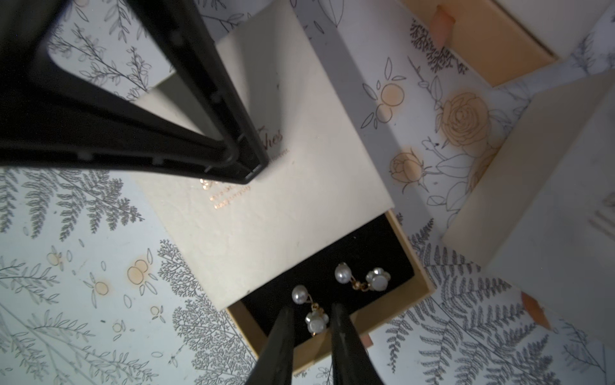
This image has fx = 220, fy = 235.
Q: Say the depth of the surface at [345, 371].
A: Somewhere near 0.069 m.
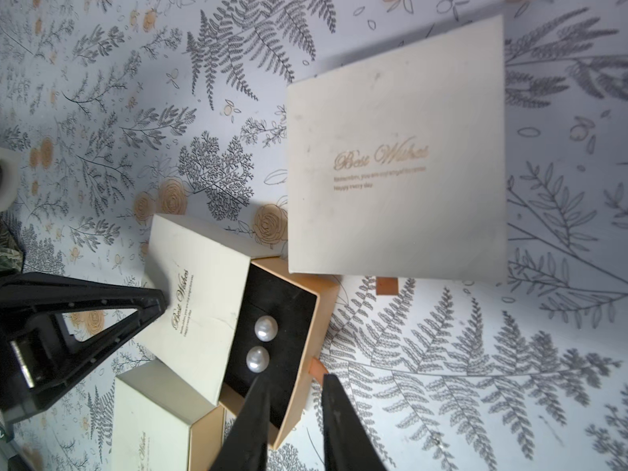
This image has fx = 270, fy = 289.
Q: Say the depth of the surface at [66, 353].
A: Somewhere near 0.147 m.
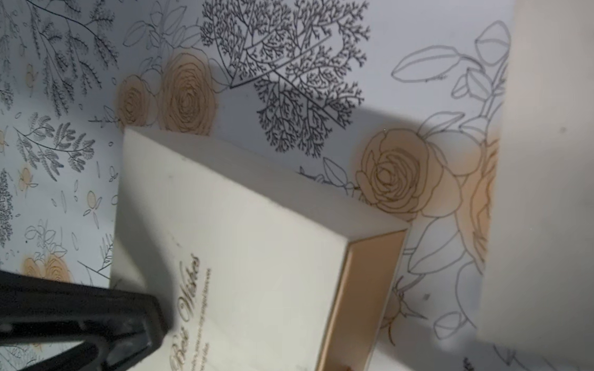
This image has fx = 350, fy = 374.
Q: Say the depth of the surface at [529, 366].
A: Somewhere near 0.078 m.
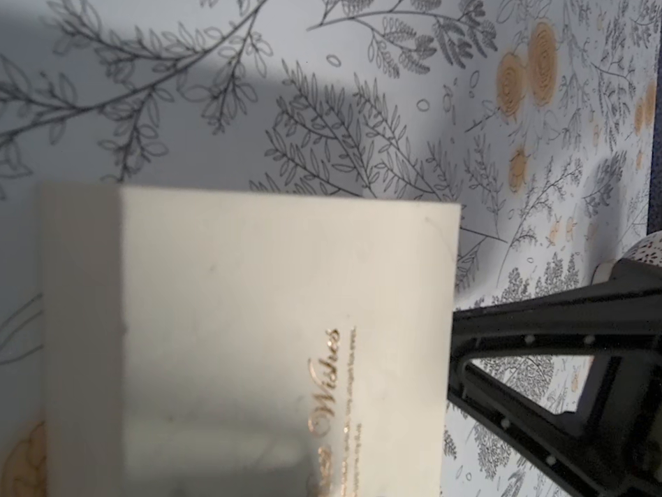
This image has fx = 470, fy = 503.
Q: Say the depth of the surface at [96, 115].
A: Somewhere near 0.092 m.
